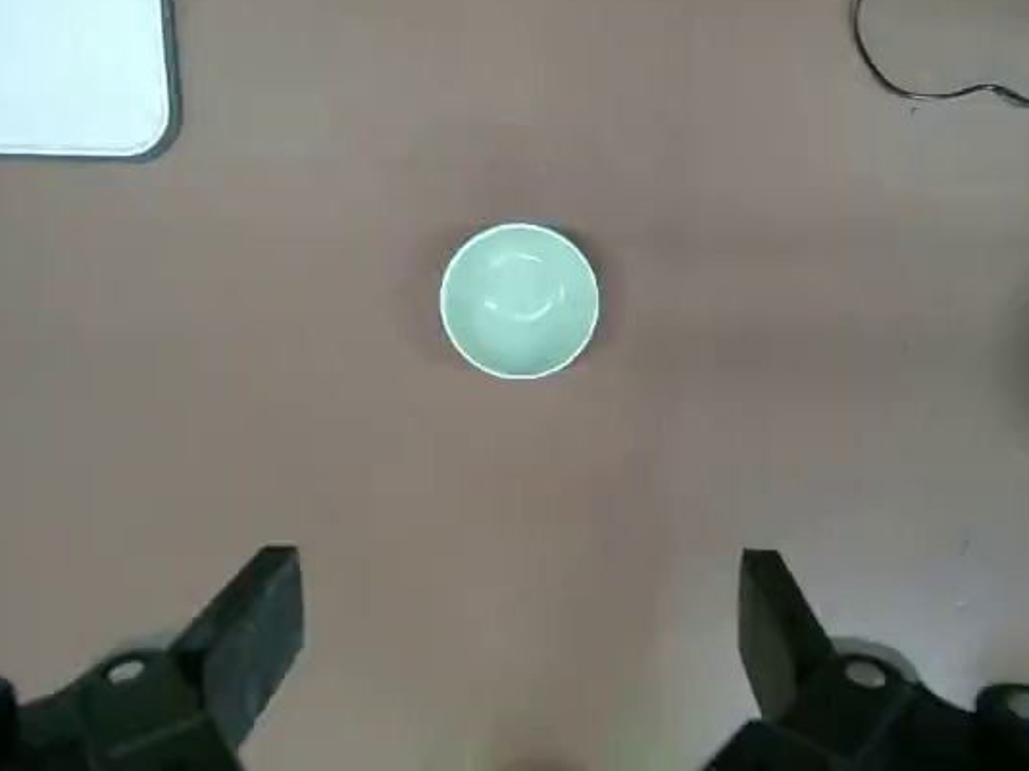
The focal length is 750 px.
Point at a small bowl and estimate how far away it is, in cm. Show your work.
Position in the image: (522, 300)
Opposite edges: (439, 301), (599, 301)
Size in the image = 599 - 439 = 160 px
True size: about 12.3 cm
Depth = focal length * true size / size in the image = 750 * 12.3 / 160 = 57.7 cm
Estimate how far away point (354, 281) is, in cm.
61.5
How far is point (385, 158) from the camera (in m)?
0.596
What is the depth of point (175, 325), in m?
0.618
